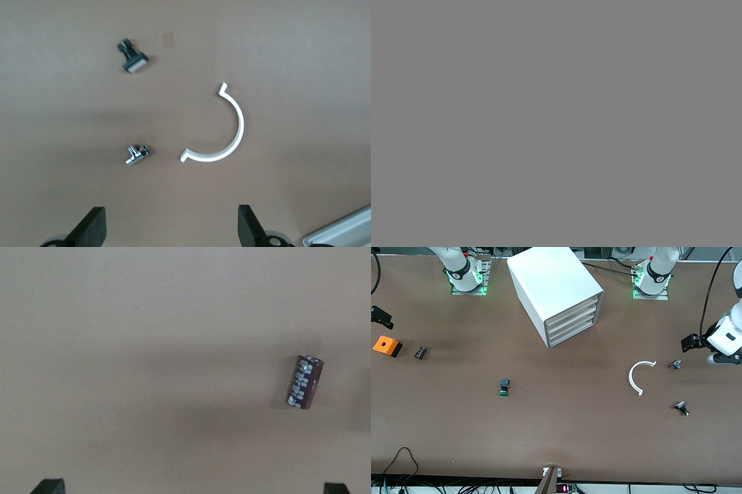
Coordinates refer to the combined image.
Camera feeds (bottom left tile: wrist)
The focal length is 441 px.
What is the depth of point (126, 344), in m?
0.543
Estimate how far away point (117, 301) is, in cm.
53.4
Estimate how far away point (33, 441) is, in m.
0.560
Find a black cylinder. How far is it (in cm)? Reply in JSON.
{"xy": [304, 381], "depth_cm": 53.1}
